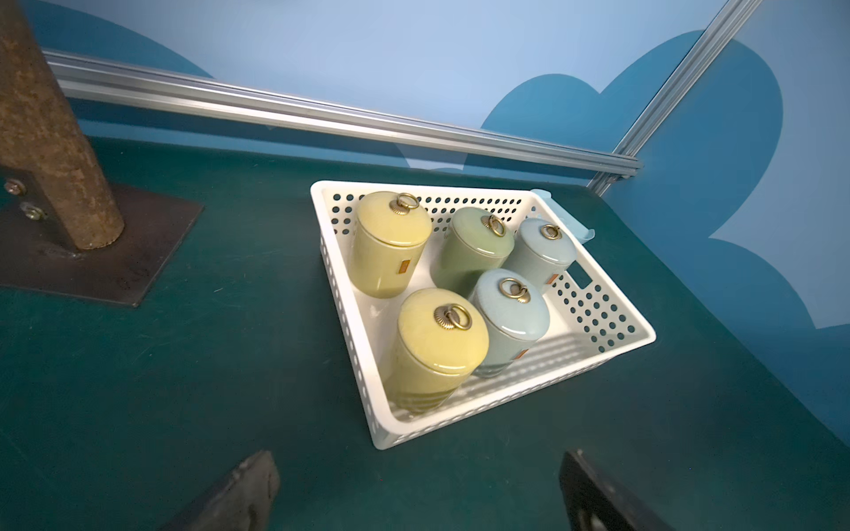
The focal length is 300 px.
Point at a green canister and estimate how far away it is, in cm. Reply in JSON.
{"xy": [479, 238], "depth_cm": 32.1}
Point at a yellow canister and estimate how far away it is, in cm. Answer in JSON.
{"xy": [394, 224], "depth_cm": 28.9}
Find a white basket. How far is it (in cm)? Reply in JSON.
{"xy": [571, 351], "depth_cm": 38.6}
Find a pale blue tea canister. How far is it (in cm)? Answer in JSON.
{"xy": [506, 299], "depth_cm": 26.8}
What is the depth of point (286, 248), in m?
0.34
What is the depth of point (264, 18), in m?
0.36
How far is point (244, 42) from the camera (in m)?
0.37
